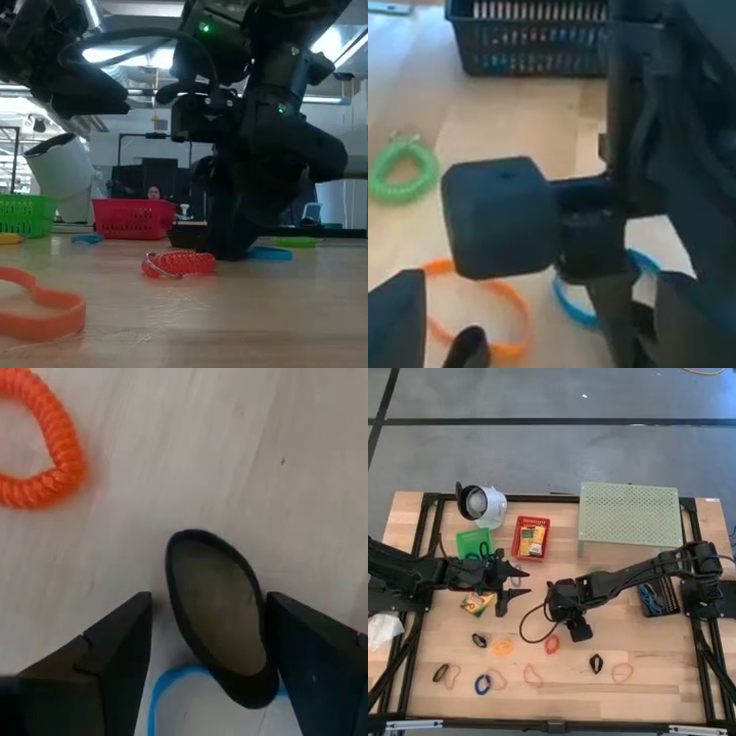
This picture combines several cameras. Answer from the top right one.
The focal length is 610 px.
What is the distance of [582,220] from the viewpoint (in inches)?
9.24

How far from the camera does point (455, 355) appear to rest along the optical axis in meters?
0.257

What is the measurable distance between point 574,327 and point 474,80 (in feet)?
0.770

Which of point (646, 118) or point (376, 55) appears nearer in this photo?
point (646, 118)

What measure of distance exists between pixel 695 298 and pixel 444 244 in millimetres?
250

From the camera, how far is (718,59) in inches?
5.57

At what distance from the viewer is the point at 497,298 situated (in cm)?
30.6

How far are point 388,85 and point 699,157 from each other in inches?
12.58

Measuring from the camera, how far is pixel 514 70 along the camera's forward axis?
0.463m

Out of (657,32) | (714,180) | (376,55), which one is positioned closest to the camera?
(714,180)

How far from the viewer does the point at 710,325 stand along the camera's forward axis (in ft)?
0.286

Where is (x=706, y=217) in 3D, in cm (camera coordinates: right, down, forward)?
(4.5, 1.0, 18.6)

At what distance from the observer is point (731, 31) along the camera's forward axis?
138mm

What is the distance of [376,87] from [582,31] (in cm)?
15.6

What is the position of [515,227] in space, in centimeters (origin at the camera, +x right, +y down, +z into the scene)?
(-1.4, 1.6, 22.5)

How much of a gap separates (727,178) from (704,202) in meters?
0.011

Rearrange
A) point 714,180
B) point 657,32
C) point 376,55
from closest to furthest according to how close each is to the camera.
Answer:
point 714,180 → point 657,32 → point 376,55

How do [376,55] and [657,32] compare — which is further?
[376,55]

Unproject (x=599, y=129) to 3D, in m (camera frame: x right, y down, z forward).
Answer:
(0.031, -0.038, 0.430)

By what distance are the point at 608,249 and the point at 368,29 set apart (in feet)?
1.206

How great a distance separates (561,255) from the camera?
0.779 ft

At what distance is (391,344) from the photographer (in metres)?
0.077
